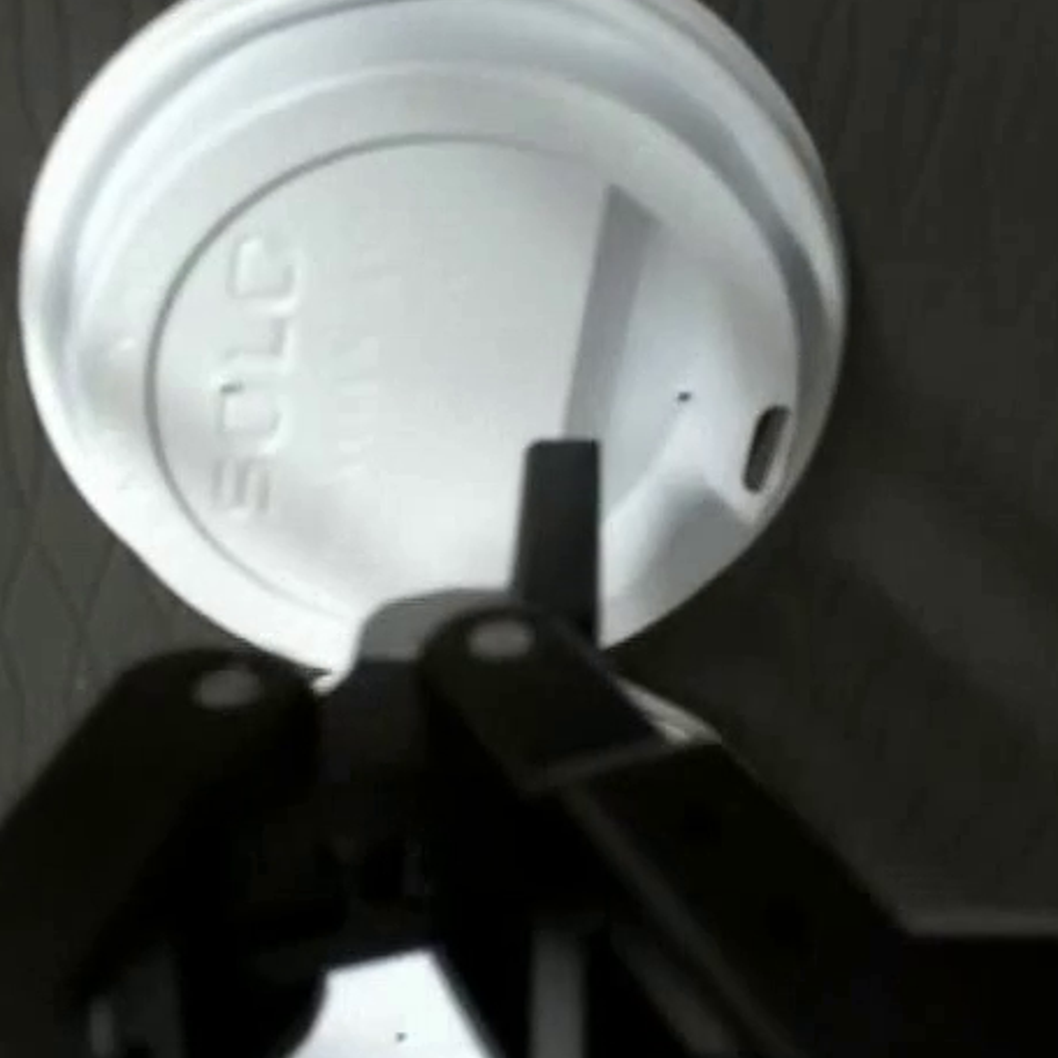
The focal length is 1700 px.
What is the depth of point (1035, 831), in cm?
24.6
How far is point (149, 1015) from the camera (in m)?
0.091
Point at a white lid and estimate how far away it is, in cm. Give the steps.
Position in the image: (435, 235)
Edges: (27, 343), (835, 241)
Size in pixels = √((835 − 27)² + (343 − 241)²) = 814 px
Physical size ≈ 8.9 cm
Distance = focal length × physical size ÷ size in pixels = 1700 × 8.9 ÷ 814 = 18.6 cm
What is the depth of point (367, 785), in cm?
11.5
